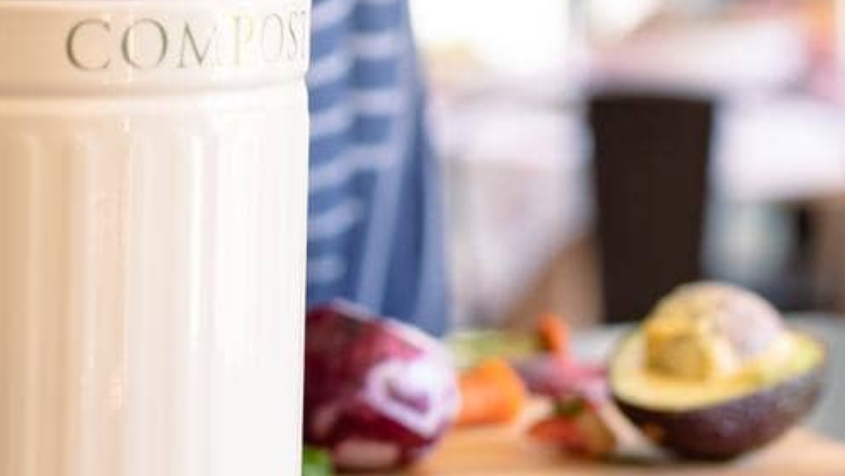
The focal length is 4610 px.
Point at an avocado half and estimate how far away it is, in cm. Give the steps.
Pixel: (716, 372)
Edge pixels: (607, 376), (825, 372)
Size in pixels = √((825 − 607)² + (376 − 372)²) = 218 px
True size ≈ 7.6 cm
Depth = focal length × true size ÷ size in pixels = 4610 × 7.6 ÷ 218 = 160.7 cm
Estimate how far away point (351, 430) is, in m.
1.566
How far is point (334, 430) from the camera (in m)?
1.568
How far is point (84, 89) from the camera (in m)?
1.227
